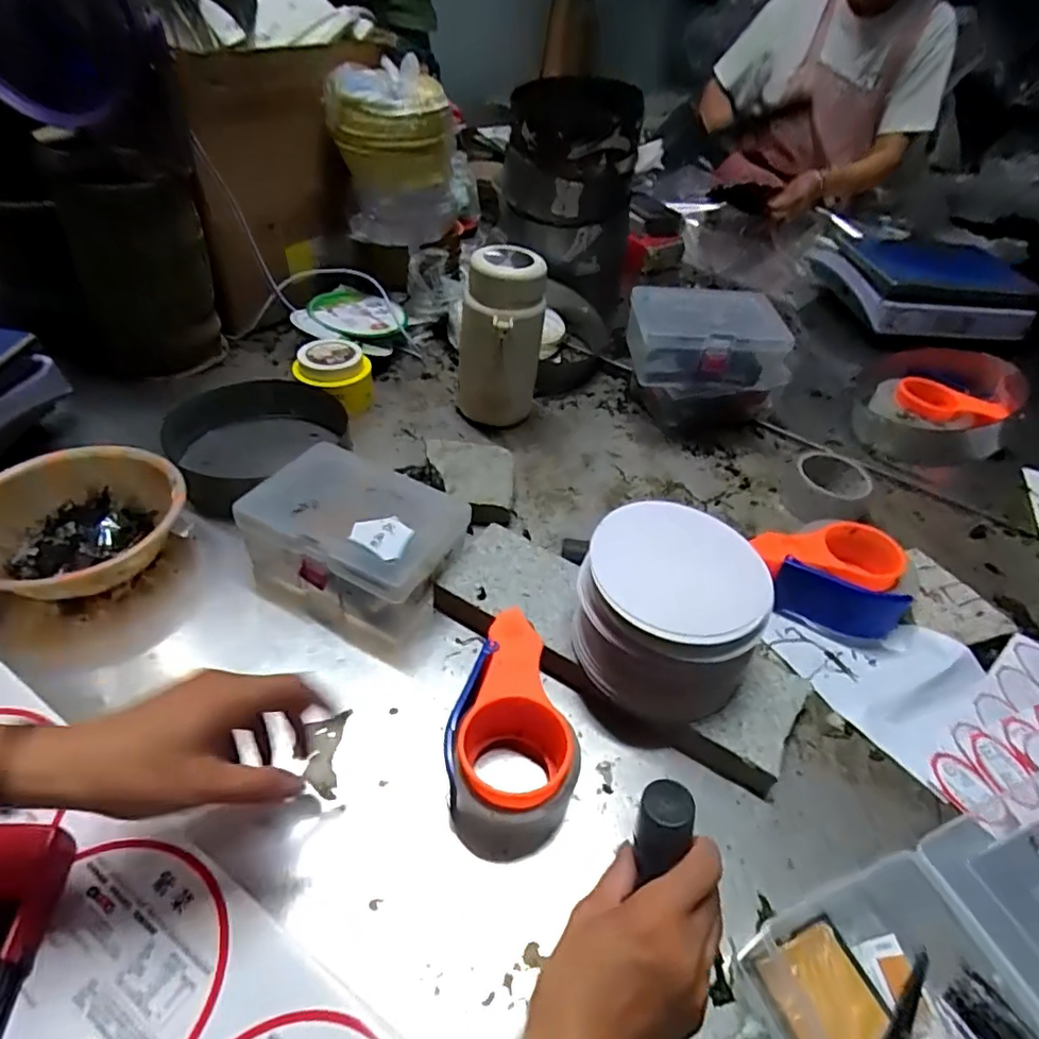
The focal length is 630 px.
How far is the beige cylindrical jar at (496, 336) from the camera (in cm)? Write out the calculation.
Edge pixels: (509, 244), (493, 427)
Physical size ≈ 22.1 cm
Size in pixels = √((509 - 493)² + (427 - 244)²) = 184 px
Depth = focal length × physical size / size in pixels = 630 × 22.1 / 184 = 75.7 cm
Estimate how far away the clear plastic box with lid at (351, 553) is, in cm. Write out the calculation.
Edge pixels: (232, 505), (433, 594)
Physical size ≈ 20.6 cm
Size in pixels = √((433 - 232)² + (594 - 505)²) = 220 px
Depth = focal length × physical size / size in pixels = 630 × 20.6 / 220 = 59.0 cm
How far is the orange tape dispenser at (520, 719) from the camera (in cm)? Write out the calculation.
Edge pixels: (497, 614), (523, 857)
Physical size ≈ 18.6 cm
Size in pixels = √((523 - 497)² + (857 - 614)²) = 244 px
Depth = focal length × physical size / size in pixels = 630 × 18.6 / 244 = 48.0 cm
